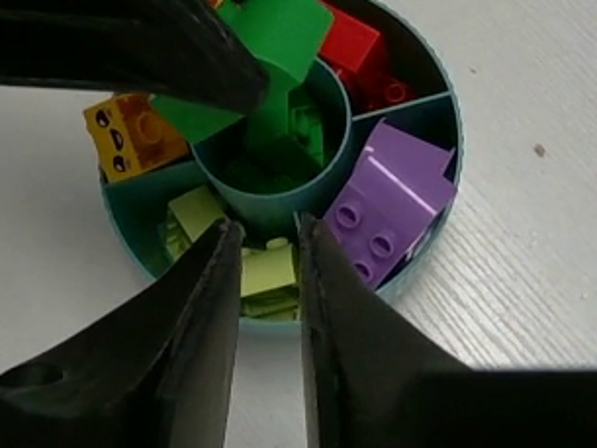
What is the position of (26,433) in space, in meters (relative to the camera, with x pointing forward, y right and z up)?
(0.048, -0.016, -0.013)

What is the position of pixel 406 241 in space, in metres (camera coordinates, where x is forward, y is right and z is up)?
(0.271, 0.038, -0.006)

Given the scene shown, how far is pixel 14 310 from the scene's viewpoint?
0.405 metres

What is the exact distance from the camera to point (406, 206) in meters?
0.270

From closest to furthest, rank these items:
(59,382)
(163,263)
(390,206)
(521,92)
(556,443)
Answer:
(556,443), (59,382), (390,206), (163,263), (521,92)

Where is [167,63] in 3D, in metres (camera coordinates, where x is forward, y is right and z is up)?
(0.188, -0.032, 0.040)

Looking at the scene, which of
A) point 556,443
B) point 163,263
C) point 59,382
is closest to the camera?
point 556,443

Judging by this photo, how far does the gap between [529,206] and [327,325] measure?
0.316m

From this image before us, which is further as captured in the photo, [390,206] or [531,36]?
[531,36]

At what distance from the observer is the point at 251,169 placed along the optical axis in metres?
0.312

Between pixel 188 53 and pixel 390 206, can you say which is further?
pixel 390 206

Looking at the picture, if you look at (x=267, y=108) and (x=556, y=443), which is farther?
(x=267, y=108)

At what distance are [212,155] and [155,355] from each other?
214 millimetres

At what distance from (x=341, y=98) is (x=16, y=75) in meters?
0.135

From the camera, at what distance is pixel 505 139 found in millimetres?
397

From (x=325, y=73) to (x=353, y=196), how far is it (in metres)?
0.052

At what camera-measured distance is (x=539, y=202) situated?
388 millimetres

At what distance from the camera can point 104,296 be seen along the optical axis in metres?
0.401

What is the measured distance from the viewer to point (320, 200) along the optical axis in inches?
11.49

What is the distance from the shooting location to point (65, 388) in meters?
0.073

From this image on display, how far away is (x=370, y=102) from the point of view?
0.327m

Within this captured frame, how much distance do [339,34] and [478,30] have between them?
14.7 cm

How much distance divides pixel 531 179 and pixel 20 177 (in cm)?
27.4
